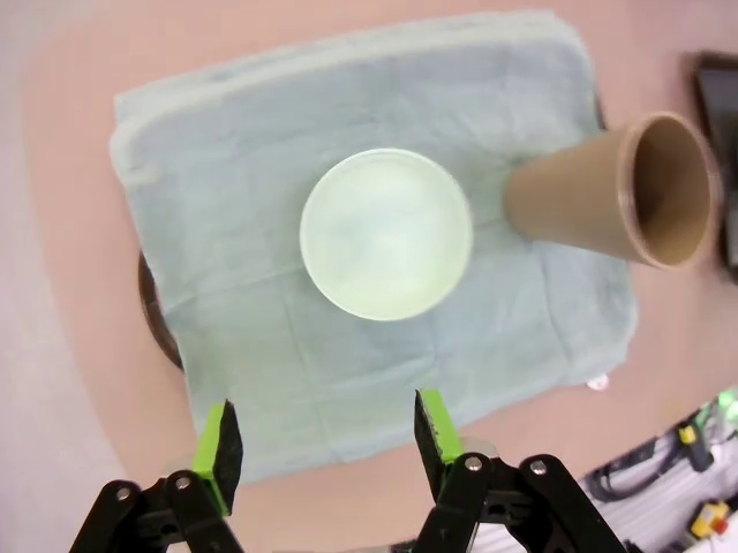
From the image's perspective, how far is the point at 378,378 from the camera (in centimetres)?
33.8

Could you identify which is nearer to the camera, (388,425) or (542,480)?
(542,480)

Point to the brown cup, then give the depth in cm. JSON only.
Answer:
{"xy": [601, 191], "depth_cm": 18.5}

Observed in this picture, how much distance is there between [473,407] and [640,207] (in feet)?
0.695

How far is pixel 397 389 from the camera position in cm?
33.8

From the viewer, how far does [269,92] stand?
0.289m

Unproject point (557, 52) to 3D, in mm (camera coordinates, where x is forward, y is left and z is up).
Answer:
(294, -170, 200)

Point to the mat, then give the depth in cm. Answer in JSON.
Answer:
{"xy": [208, 184], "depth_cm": 30.6}

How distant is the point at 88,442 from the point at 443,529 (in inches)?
15.89

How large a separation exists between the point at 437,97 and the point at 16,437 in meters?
0.547

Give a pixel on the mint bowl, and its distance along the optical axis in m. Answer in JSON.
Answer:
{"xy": [386, 234], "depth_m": 0.302}

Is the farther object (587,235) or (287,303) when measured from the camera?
(287,303)

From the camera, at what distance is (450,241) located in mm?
289

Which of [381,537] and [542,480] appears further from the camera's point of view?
[381,537]

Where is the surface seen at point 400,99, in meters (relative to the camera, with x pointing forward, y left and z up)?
(0.303, -0.032, 0.144)

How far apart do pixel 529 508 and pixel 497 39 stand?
33.4 centimetres

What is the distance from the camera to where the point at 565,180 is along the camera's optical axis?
0.221m

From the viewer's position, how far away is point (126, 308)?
1.057 feet

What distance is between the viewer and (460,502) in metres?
0.086

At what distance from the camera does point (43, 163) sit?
294 mm
